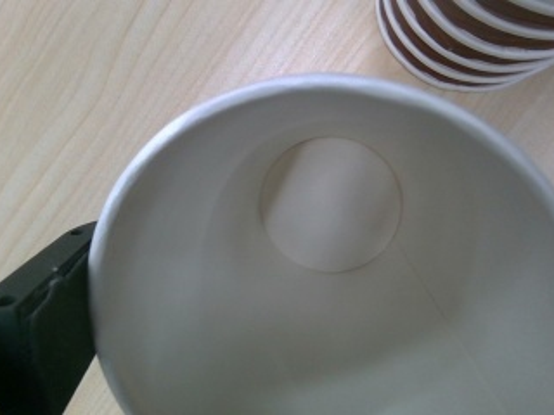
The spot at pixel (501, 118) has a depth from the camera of 174 millimetres.
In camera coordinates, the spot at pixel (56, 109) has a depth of 182 millimetres.
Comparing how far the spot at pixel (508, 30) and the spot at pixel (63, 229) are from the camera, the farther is the spot at pixel (63, 229).
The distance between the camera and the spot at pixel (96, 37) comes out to 180 millimetres.
